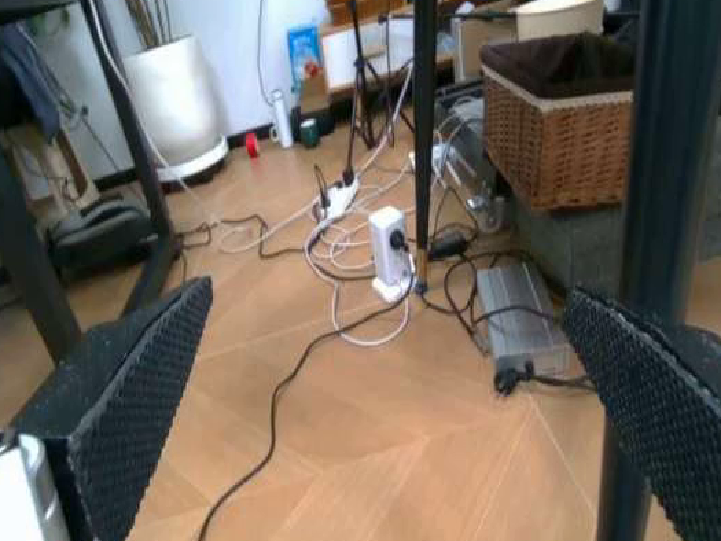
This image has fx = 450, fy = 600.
Question: quick q: the spot at (353, 305) under 0.6 m from the cam? Yes or no?
Answer: no

Question: quick q: the spot at (470, 519) under 1.4 m from the cam? Yes or no?
Answer: yes

Question: quick q: the spot at (98, 7) under 2 m from the cam? Yes or no?
Answer: yes

Question: quick q: the spot at (63, 228) under 1 m from the cam? Yes or no?
Answer: no

Question: quick q: the spot at (532, 463) under 0.31 m from the cam? Yes or no?
Answer: no

Question: quick q: the spot at (138, 94) under 1 m from the cam? Yes or no?
Answer: no

Question: Give me the depth of the spot at (95, 297). Report lengths in metres. Leave out the unit.
Answer: 1.5

Question: What's the 3D distance the spot at (138, 94) to the spot at (95, 297)? Report lengths in metres. Leave out the unit.
Answer: 0.9

